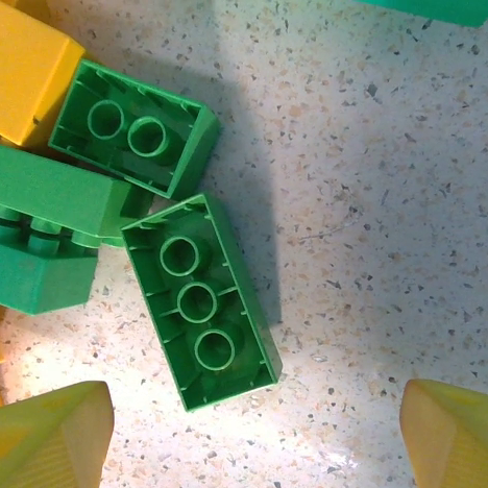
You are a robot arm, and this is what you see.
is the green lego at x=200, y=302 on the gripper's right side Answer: no
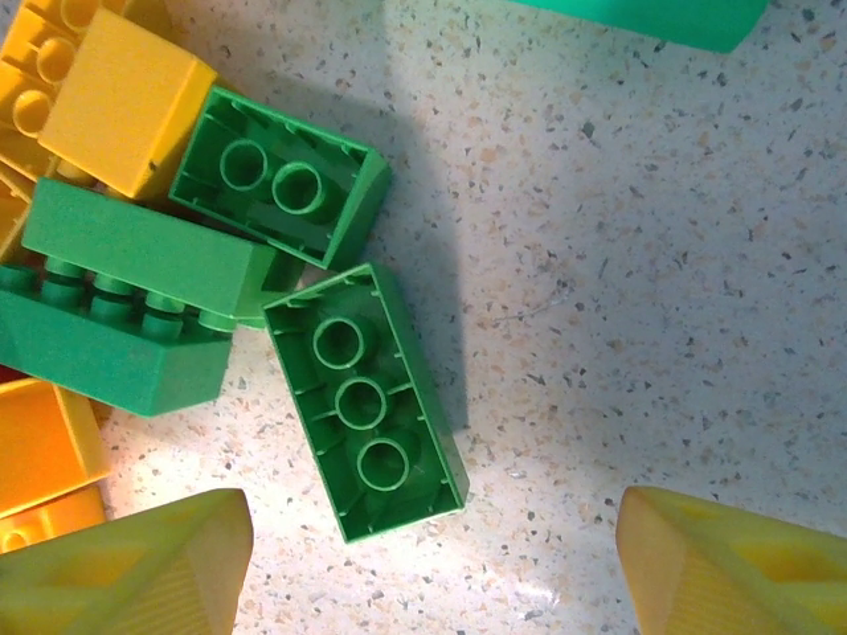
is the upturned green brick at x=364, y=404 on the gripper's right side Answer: no
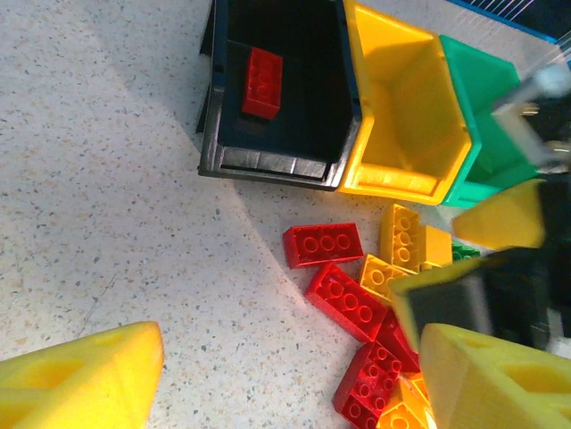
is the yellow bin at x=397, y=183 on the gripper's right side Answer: yes
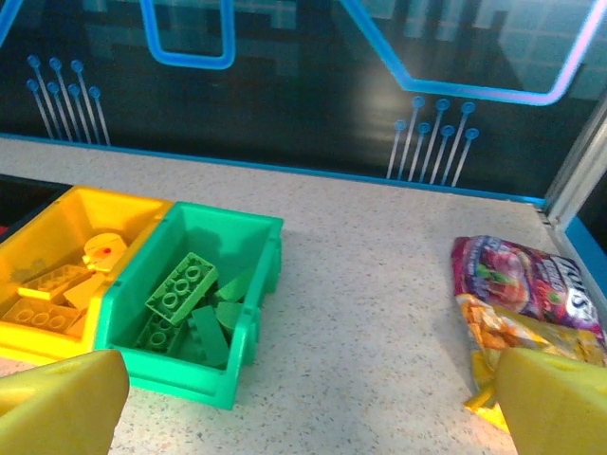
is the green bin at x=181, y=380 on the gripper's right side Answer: no
